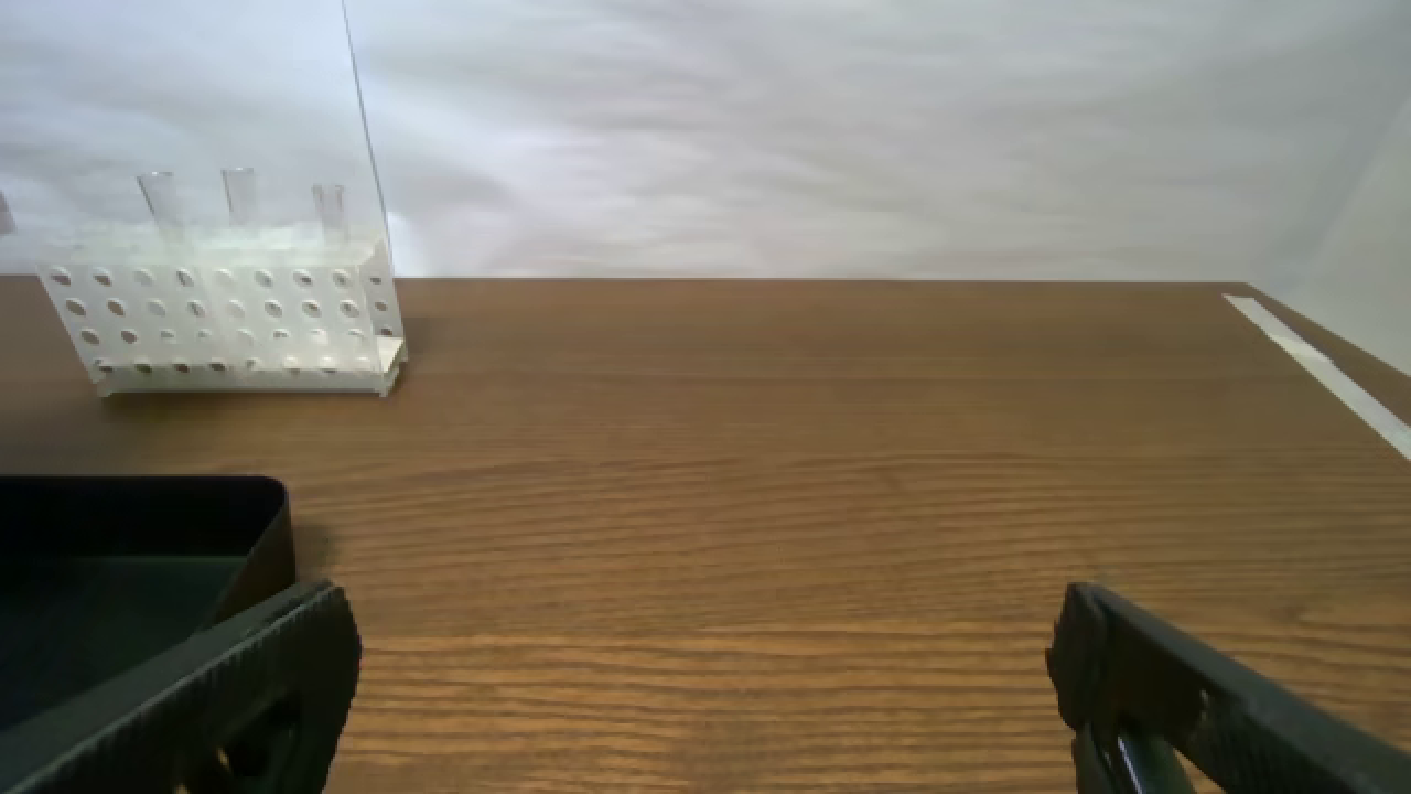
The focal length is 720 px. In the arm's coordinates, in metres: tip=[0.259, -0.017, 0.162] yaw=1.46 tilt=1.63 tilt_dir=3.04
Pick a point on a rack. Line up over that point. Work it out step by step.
Rack: at (221, 320)
Spot straight below the gripper: below the image
Offset right in the image ≈ -0.311 m
Offset up in the image ≈ 0.305 m
Image right, in the arm's axes = (cos(yaw), sin(yaw)) = (cos(1.46), sin(1.46)) = (0.111, 0.994)
Image up, in the arm's axes = (-sin(yaw), cos(yaw)) = (-0.994, 0.111)
Move = offset right · image right + offset up · image up = -0.311 · (0.111, 0.994) + 0.305 · (-0.994, 0.111) = (-0.338, -0.275) m
Target = tip + move = (0.259, -0.017) + (-0.338, -0.275) = (-0.079, -0.292) m
Distance to move = √((-0.338)² + (-0.275)²) = 0.436 m
Lined up to begin with (within 0.02 m)? 0.436 ≥ 0.02, so no
